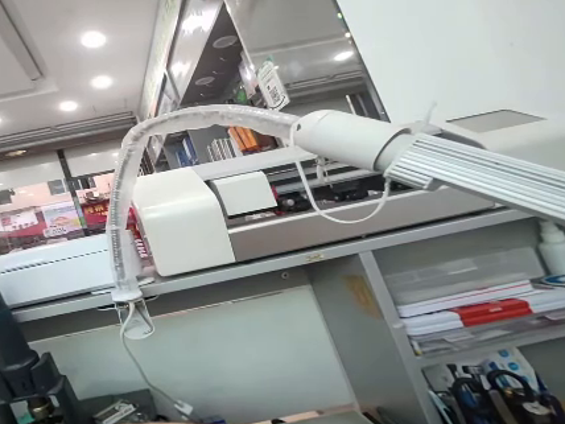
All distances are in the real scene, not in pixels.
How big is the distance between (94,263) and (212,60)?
4.858 ft

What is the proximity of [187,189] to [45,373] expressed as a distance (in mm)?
303

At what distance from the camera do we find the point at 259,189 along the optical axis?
516mm

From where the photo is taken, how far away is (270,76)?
1.138 meters

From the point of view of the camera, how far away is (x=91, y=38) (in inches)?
94.41

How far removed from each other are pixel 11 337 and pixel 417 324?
0.443m

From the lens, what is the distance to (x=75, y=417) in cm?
42.7

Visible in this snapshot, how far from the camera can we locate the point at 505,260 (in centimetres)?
62.9

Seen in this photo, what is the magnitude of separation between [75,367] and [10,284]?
0.299 m

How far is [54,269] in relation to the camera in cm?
42.4

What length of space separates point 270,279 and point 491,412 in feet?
0.975

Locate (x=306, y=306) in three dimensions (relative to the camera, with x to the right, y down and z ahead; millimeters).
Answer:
(31, 194, 715)

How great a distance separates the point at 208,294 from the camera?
2.176 feet

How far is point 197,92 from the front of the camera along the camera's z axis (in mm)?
1930

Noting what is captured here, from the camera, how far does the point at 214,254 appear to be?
47.2 cm

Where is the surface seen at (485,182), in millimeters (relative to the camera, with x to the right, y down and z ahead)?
(89, -19, 242)

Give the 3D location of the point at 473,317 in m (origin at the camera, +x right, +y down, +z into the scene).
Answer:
(0.195, 0.152, 0.572)
